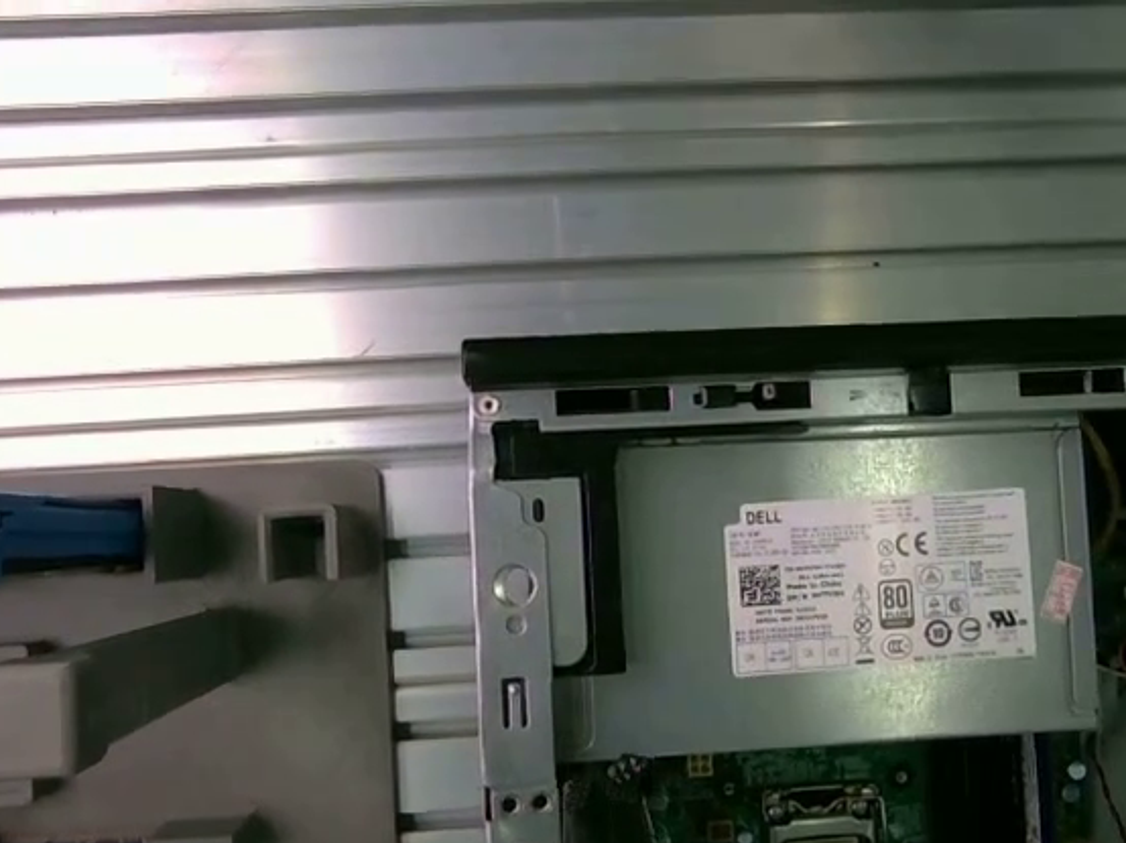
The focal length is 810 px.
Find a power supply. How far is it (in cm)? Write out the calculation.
Position in the image: (842, 590)
Endpoints: (809, 427), (828, 743)
Size in the image = √((828 - 809)² + (743 - 427)²) = 317 px
Physical size ≈ 7.8 cm
Distance from the camera = focal length · physical size / size in the image = 810 · 7.8 / 317 = 19.9 cm
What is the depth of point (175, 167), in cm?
35.1
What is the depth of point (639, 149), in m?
0.359
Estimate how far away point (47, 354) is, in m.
0.347
